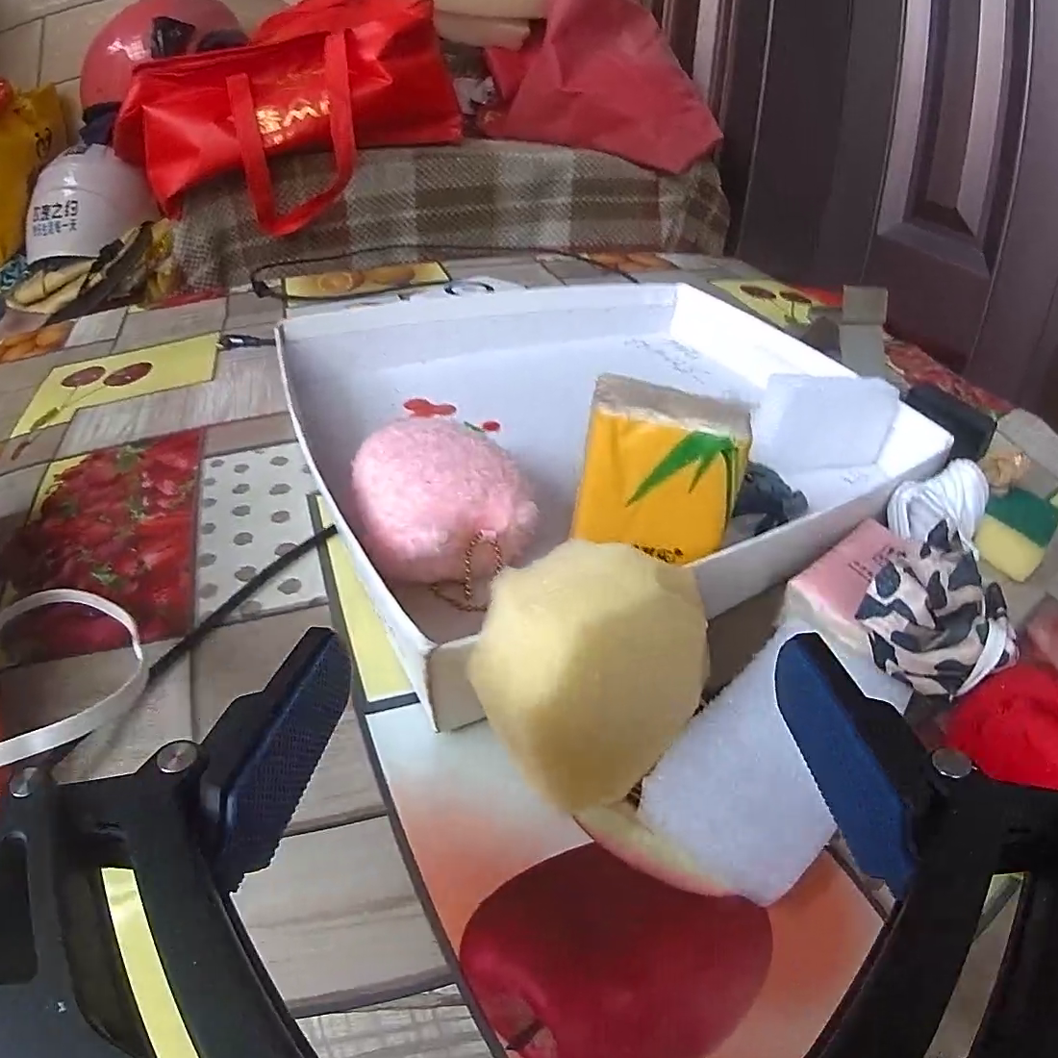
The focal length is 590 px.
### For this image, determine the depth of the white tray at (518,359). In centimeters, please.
around 37.2 centimeters

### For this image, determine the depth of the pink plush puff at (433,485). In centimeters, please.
around 18.2 centimeters

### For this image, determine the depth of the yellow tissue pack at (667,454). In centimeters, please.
around 17.4 centimeters

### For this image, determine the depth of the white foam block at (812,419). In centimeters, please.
around 28.1 centimeters

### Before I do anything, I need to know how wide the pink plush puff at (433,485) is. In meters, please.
around 0.056 meters

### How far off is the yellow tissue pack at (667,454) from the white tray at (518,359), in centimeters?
around 21.9 centimeters

